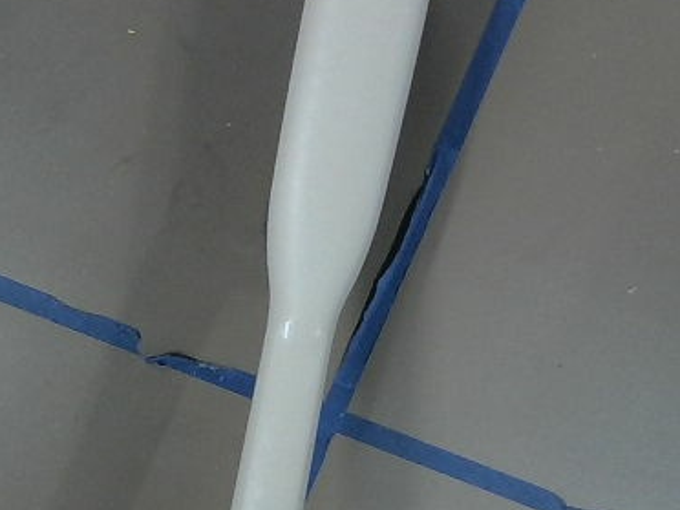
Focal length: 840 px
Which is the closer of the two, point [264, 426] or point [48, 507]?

Point [264, 426].

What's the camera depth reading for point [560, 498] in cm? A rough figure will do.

36cm.

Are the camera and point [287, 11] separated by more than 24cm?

Yes.

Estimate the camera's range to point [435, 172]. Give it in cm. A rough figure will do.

34cm.

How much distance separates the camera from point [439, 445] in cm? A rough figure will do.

35cm.

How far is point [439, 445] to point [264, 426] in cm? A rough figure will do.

10cm.

